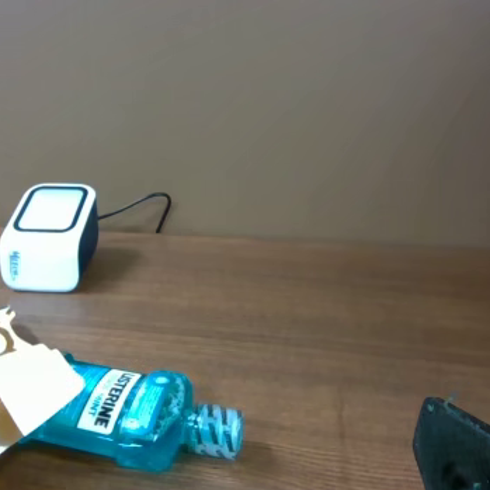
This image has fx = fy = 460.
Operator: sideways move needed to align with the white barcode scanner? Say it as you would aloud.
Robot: left: sixteen centimetres
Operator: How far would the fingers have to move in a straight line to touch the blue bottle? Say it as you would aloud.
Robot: twenty centimetres
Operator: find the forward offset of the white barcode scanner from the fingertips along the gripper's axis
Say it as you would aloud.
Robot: thirty-seven centimetres
